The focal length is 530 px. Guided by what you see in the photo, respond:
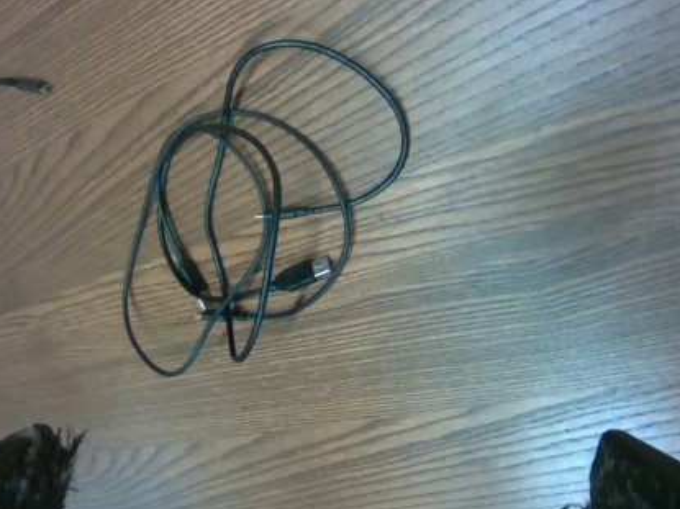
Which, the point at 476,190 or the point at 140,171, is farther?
the point at 140,171

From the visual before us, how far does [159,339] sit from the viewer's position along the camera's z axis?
454mm

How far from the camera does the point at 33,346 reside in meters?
0.520

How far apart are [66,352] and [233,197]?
25.6 centimetres

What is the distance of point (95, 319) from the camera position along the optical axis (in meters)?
0.478

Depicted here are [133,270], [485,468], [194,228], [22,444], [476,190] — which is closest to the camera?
[22,444]

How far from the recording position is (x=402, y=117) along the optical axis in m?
0.327

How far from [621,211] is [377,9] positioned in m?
0.184

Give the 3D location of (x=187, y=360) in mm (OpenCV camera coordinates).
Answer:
(-129, 90, 449)

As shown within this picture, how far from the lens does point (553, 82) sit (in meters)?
0.295

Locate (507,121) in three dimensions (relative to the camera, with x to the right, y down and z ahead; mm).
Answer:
(97, -77, 308)

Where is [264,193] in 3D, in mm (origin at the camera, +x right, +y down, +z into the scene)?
(-53, -43, 378)

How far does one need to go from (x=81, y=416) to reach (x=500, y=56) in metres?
0.493

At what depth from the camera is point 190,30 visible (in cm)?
36.9

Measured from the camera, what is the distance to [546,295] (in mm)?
325

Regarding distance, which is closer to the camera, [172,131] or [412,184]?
[412,184]

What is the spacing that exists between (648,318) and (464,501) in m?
0.185

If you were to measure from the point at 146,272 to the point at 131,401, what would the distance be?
0.441ft

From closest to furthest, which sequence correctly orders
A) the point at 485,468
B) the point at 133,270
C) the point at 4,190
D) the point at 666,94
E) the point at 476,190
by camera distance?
the point at 666,94 → the point at 476,190 → the point at 485,468 → the point at 133,270 → the point at 4,190

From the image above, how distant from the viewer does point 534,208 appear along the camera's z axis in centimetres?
31.5

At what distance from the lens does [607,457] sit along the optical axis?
91 millimetres

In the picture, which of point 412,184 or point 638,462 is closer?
point 638,462

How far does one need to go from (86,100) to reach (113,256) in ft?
0.418
